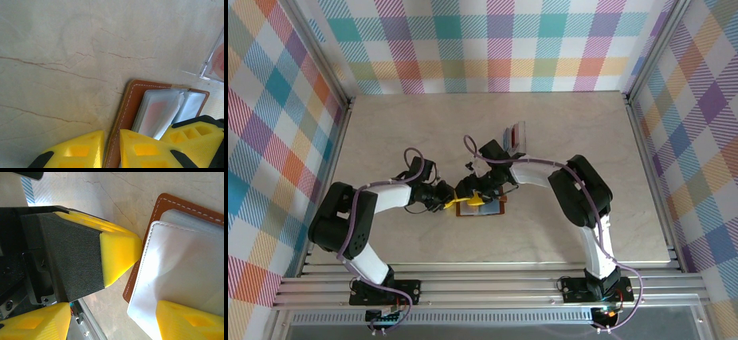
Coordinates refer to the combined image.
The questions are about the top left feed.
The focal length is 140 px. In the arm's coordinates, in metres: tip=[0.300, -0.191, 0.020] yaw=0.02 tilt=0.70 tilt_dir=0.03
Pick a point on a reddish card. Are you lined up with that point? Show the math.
Reddish card: pixel (159, 112)
Going straight down, the gripper lands at: (109, 135)
Gap right in the picture ≈ 0.042 m
Gap up in the picture ≈ 0.005 m
Picture right, in the arm's axes = (cos(yaw), sin(yaw)) = (cos(0.02), sin(0.02)) = (1.000, 0.020)
Picture up, in the arm's axes = (-sin(yaw), cos(yaw)) = (-0.020, 1.000)
Move = gap right · picture right + gap up · picture up = 0.042 · (1.000, 0.020) + 0.005 · (-0.020, 1.000) = (0.042, 0.006) m
Target = tip + move = (0.300, -0.191) + (0.042, 0.006) = (0.342, -0.185) m
Distance to move = √(0.042² + 0.006²) = 0.042 m
Lined up (within 0.02 m)? 0.042 ≥ 0.02, so no
